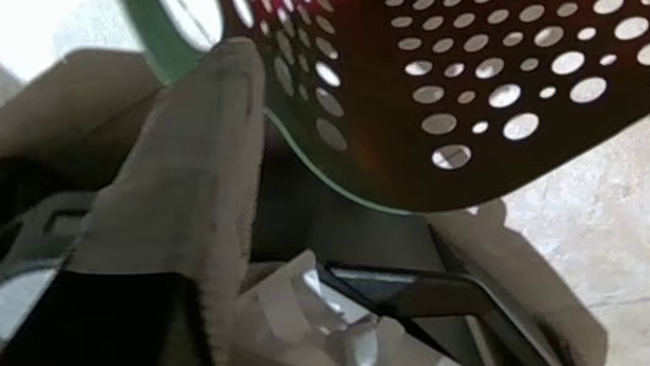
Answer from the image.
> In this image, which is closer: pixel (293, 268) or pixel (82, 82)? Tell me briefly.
pixel (293, 268)
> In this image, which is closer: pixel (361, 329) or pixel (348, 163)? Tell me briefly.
pixel (348, 163)
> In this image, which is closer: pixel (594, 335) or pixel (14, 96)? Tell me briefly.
pixel (14, 96)
